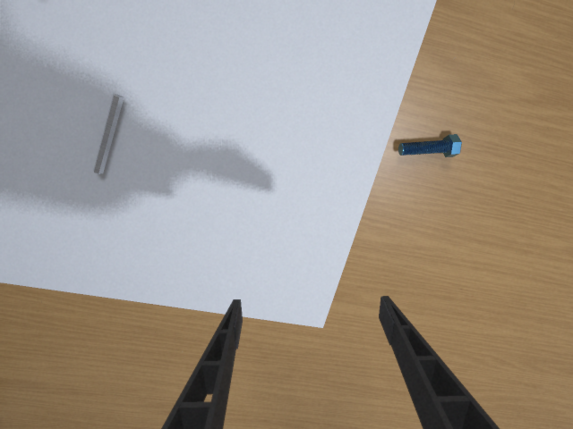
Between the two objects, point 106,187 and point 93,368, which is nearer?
point 106,187

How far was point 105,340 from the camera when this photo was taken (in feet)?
1.054

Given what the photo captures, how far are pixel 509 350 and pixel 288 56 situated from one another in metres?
0.382

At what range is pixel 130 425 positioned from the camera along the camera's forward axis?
37.3cm

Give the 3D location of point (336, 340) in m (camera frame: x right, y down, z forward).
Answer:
(0.052, 0.133, 0.338)

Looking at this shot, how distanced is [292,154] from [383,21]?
11.1cm

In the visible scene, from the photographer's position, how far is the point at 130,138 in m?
0.244

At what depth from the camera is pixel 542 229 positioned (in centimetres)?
29.6

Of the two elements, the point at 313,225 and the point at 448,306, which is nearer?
the point at 313,225

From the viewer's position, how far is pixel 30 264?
0.927ft

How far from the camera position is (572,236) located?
11.85 inches

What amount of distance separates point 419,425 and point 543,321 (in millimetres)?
193

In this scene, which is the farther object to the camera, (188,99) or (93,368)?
(93,368)

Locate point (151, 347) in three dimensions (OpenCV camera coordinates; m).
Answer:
(-0.137, 0.135, 0.328)

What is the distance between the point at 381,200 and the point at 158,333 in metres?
0.251

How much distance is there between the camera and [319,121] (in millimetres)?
246

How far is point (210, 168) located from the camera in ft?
0.843
